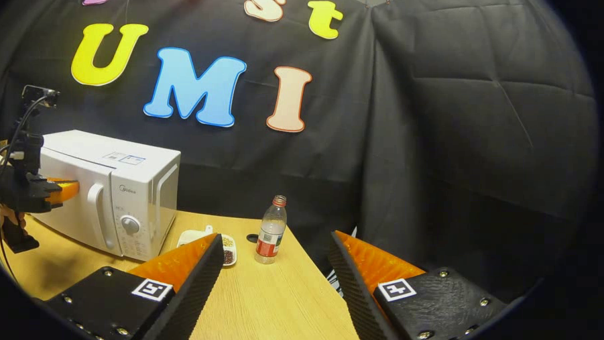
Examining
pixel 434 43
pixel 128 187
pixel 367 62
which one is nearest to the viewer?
pixel 128 187

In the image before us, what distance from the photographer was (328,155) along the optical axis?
2.893 ft

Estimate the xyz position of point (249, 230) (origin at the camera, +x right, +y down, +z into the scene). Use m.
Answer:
(-0.172, 0.235, 0.684)

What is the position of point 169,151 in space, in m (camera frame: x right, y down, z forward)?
(-0.376, -0.051, 0.528)

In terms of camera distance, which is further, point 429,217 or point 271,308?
point 429,217

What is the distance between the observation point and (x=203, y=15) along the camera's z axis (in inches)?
21.55

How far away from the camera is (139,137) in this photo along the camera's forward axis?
23.77 inches

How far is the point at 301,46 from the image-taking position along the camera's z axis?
2.419 feet

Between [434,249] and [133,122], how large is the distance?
1.19m

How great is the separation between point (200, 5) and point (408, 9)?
0.91m

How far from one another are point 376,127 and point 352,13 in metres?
0.68

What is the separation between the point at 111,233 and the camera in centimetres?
29.4

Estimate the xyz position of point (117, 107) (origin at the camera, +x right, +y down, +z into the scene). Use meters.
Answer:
(-0.662, -0.237, 0.528)

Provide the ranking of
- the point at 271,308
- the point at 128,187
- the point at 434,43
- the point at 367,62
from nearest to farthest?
the point at 128,187, the point at 271,308, the point at 434,43, the point at 367,62

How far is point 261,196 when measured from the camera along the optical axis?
84.1 cm

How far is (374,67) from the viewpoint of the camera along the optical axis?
80.7 cm

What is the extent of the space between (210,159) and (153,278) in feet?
2.35

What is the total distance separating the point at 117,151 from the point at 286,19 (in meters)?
0.83

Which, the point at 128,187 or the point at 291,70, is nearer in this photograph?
the point at 128,187

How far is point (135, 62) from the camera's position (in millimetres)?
501

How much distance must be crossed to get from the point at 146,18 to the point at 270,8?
52.3 cm

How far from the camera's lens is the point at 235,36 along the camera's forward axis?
62.8cm

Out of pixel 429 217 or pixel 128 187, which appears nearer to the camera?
pixel 128 187
